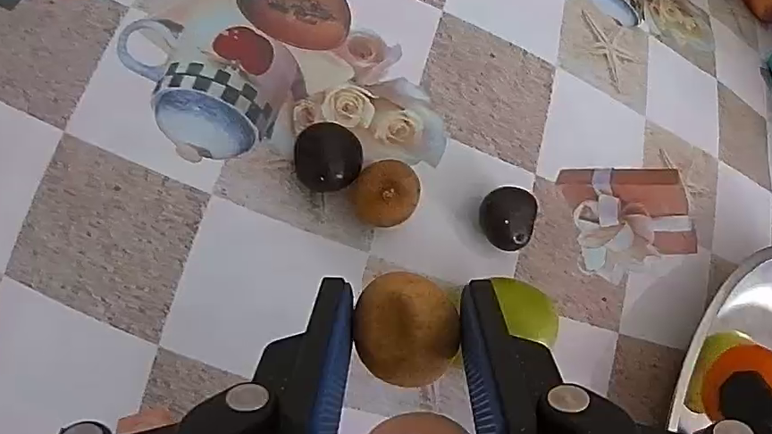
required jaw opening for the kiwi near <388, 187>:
0.025 m
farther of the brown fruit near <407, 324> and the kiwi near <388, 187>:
The kiwi
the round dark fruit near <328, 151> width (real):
0.026 m
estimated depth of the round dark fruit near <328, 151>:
0.203 m
